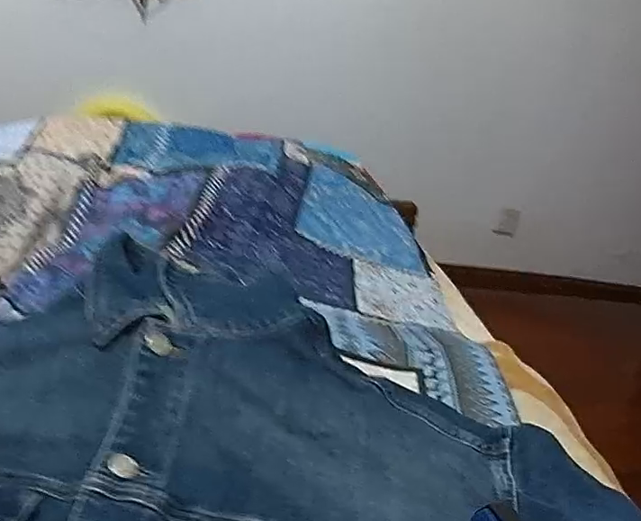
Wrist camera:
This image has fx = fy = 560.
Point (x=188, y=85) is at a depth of 58.4 in.
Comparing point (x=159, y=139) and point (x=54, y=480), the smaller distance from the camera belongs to point (x=54, y=480).
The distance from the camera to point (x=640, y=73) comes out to 64.4 in.
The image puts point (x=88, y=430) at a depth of 12.6 in.
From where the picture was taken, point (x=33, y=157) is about 27.3 in away.
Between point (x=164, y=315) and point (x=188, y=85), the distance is 48.7 in.
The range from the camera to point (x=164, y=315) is 15.6 in.
